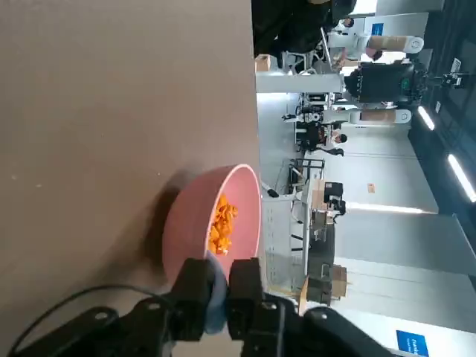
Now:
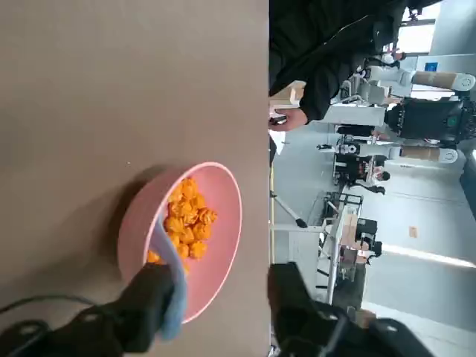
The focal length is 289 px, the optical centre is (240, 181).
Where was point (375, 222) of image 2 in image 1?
[340, 184]
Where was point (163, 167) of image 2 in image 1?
[184, 173]
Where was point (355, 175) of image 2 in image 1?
[316, 140]
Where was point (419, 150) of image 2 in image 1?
[376, 113]
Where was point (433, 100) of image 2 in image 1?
[388, 64]
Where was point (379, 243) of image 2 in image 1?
[343, 202]
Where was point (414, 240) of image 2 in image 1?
[372, 195]
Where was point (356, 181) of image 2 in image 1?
[317, 146]
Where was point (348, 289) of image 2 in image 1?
[321, 249]
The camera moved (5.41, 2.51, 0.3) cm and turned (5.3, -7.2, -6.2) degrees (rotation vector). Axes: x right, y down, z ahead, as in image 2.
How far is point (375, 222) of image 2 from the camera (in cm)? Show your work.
Same point in image 1: (340, 184)
Lens distortion: small
With the camera's turn undone = (340, 184) rotated by (-5.3, 7.2, 6.2) degrees = (381, 225)
Parallax in x = 381 - 375 = 6 px, too small to triangulate
Estimated depth ≈ 237.2 cm
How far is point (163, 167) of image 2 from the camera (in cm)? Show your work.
Same point in image 1: (184, 173)
Lens distortion: small
With the camera's turn undone = (184, 173) rotated by (-5.3, 7.2, 6.2) degrees = (221, 196)
Parallax in x = 221 - 163 = 58 px
Pixels from centre = 221 - 240 = -19 px
Depth = (focal length · move right - pixels from centre · move ahead) / parallax = (289 · 5.41 - (-19) · 0.3) / 58 = (1563.49 - (-5.7)) / 58 = 1569.19 / 58 = 27.1 cm
